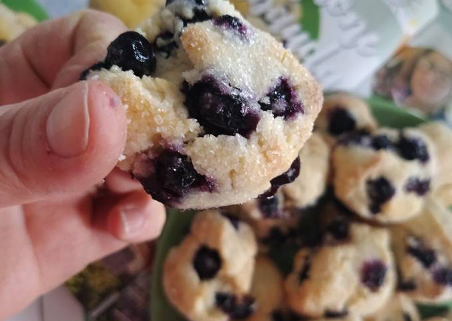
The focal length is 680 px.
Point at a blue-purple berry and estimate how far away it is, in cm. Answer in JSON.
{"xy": [219, 108], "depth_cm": 12.4}
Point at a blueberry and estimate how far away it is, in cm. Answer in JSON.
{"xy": [174, 178], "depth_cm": 12.5}
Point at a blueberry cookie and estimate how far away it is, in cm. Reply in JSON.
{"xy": [343, 274], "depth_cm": 23.4}
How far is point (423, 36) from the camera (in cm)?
30.9
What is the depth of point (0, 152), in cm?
12.5
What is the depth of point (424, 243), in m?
0.251
